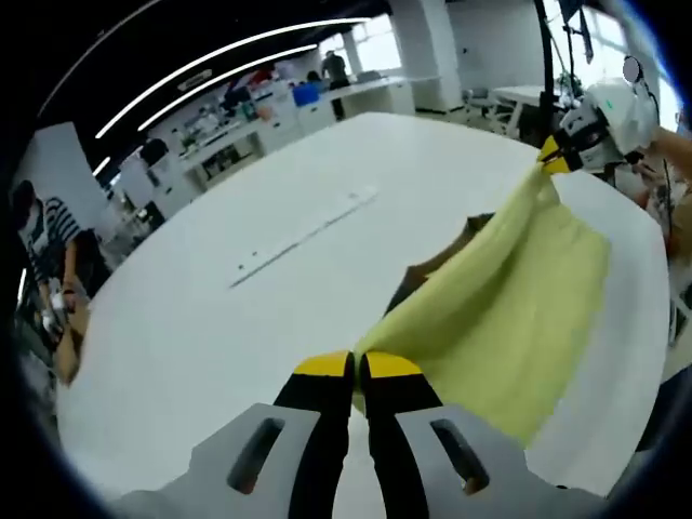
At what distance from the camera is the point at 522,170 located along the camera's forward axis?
1.166ft

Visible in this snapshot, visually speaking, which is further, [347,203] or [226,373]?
[347,203]

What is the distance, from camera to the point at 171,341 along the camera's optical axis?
26.2cm

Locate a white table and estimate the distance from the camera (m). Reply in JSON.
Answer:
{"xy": [216, 314], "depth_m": 0.282}

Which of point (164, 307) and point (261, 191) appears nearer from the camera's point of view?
point (164, 307)

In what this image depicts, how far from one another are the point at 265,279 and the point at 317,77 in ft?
13.812

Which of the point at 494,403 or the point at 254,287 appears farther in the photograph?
the point at 254,287

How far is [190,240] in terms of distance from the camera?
0.470 meters

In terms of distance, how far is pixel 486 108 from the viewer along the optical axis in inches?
85.50

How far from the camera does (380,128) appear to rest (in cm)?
68.4

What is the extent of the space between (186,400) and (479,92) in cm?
362.3

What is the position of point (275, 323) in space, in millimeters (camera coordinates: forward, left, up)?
(252, 95, -81)

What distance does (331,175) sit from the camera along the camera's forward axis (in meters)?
0.489

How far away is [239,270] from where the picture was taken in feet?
1.100

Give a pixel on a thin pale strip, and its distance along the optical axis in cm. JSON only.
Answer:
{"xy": [303, 233], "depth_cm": 36.1}

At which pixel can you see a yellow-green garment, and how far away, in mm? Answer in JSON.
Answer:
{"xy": [508, 314], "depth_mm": 177}

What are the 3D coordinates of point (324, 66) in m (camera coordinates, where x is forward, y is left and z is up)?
(3.338, 0.595, 3.689)

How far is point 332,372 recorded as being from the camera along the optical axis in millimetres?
88

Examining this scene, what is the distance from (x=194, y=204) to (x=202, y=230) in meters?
0.284
